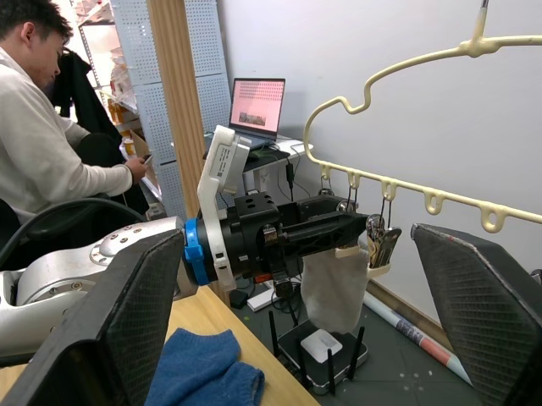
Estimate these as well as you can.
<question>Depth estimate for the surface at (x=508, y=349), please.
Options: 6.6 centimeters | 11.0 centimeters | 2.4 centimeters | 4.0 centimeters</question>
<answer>6.6 centimeters</answer>
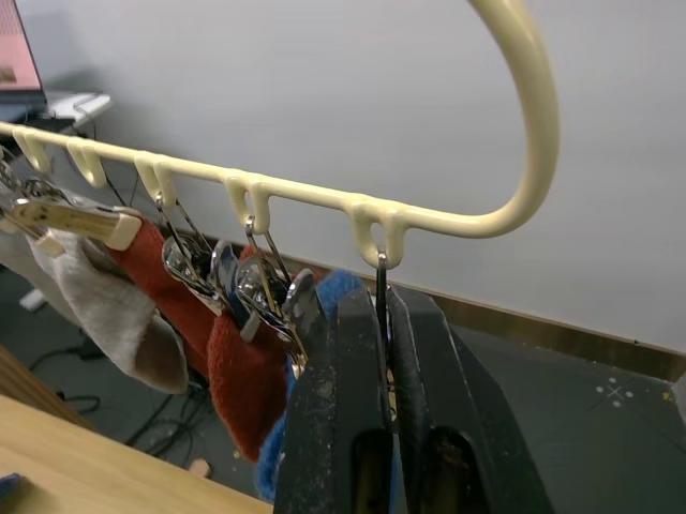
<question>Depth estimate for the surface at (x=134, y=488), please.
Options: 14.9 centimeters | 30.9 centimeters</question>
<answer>30.9 centimeters</answer>
